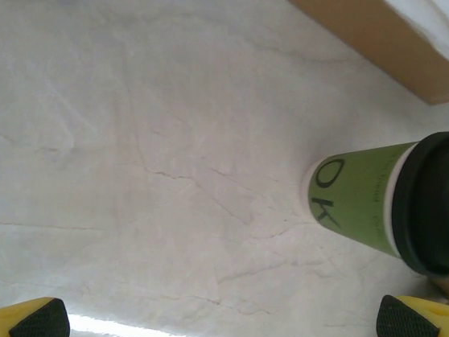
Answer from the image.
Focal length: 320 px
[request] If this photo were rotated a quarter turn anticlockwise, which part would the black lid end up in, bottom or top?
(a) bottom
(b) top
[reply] (b)
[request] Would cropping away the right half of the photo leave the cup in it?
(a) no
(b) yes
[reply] (a)
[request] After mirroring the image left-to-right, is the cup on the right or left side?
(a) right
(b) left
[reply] (b)
